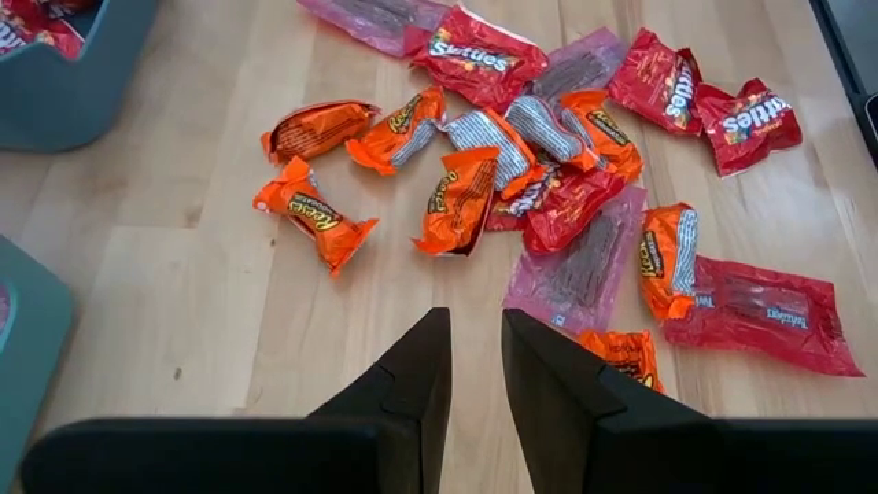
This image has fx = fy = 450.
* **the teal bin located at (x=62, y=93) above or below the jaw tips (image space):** above
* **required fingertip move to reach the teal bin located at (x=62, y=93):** left by 21.3 cm, up by 5.4 cm, forward by 15.1 cm
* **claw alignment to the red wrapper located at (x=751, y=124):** right by 20.4 cm, up by 3.4 cm
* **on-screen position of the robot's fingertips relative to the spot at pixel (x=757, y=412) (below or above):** above
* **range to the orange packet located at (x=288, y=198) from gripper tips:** 17.7 cm
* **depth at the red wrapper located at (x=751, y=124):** 30.7 cm
